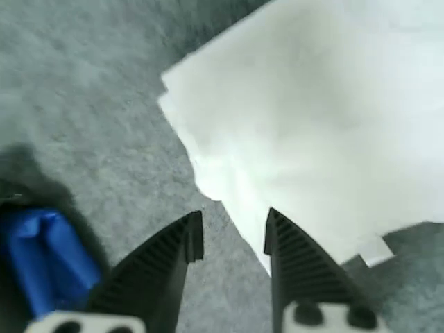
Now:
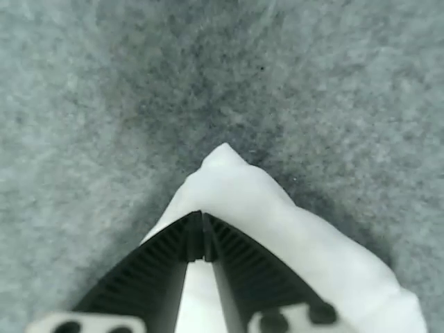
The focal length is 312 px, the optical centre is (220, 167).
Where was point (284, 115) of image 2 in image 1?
out of view
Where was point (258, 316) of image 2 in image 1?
on the gripper
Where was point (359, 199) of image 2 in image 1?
out of view
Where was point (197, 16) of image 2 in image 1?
out of view
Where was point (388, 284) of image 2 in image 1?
out of view
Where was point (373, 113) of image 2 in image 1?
out of view
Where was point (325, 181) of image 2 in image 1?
out of view
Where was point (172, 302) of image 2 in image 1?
on the gripper
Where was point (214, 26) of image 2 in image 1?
out of view
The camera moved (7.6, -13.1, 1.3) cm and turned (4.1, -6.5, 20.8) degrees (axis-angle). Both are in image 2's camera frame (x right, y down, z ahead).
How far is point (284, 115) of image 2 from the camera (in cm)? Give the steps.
In image 1: out of view, so can't triangulate
Estimated depth ≈ 13.8 cm
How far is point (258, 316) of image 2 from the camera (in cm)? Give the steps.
In image 1: it moves with the camera, so can't triangulate
Estimated depth ≈ 7.4 cm
